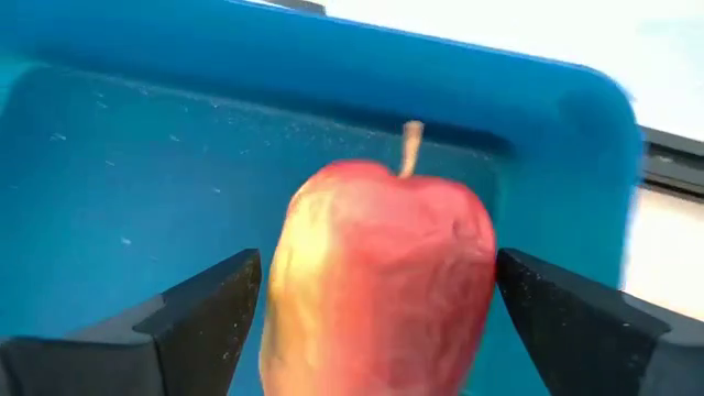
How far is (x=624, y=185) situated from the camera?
109mm

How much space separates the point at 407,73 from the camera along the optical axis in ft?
0.416

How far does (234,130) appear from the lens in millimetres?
168

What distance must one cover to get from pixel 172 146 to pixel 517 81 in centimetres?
14.8

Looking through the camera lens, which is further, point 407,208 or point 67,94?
point 67,94

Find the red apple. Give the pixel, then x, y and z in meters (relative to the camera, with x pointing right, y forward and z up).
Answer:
(380,275), at (0.008, 0.092, -0.019)

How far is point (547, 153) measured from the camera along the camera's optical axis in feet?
0.471

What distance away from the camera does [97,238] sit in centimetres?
16.1

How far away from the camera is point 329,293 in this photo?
9.3 centimetres

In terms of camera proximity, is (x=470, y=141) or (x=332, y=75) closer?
(x=332, y=75)

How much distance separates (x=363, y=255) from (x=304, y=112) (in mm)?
98

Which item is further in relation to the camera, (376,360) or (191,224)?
(191,224)

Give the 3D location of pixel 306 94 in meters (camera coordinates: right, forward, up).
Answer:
(-0.019, 0.154, 0.046)

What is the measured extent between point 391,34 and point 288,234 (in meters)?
0.069

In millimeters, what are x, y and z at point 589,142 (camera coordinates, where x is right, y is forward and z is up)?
(83, 122, 20)

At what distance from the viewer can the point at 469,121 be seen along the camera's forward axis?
5.96 inches

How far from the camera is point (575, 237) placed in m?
0.124

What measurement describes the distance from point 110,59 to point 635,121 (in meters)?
0.199
